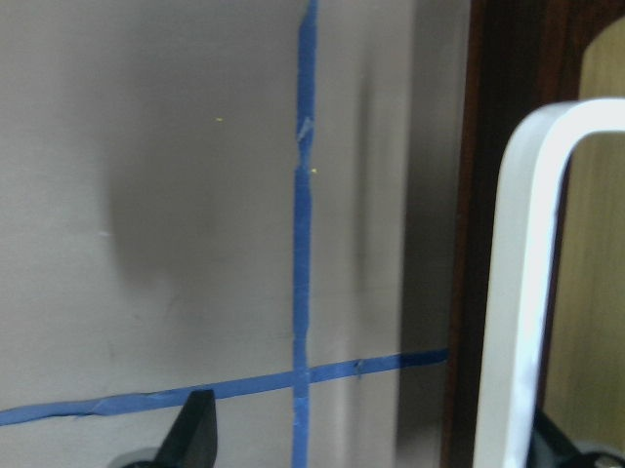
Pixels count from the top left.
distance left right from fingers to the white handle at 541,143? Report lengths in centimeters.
6.2 right
